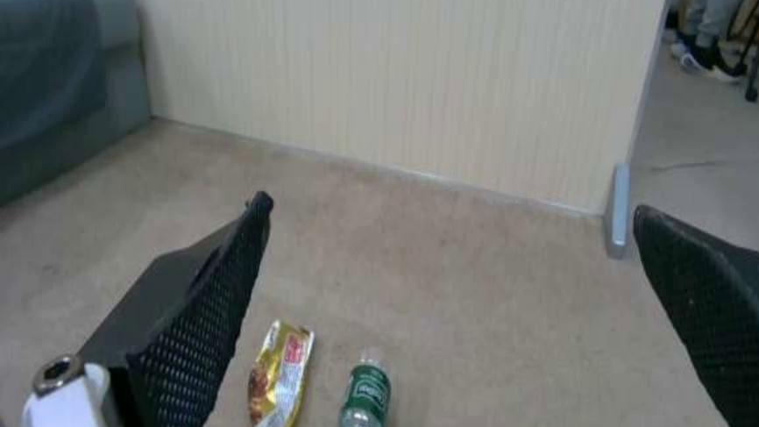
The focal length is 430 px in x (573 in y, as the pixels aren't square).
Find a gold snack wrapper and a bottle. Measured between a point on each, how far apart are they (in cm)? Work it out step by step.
Gold snack wrapper: at (279, 372), depth ≈ 60.7 cm
Bottle: at (364, 411), depth ≈ 52.2 cm
Gap across the image ≈ 13.3 cm
Depth gap = 60.7 − 52.2 = 8.5 cm
Straight-line distance = √(gap across the image² + depth gap²) = √(13.3² + 8.5²) = 15.8 cm
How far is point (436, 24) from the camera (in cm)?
98.5
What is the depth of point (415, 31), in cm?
99.8
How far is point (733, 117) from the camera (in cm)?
179.6
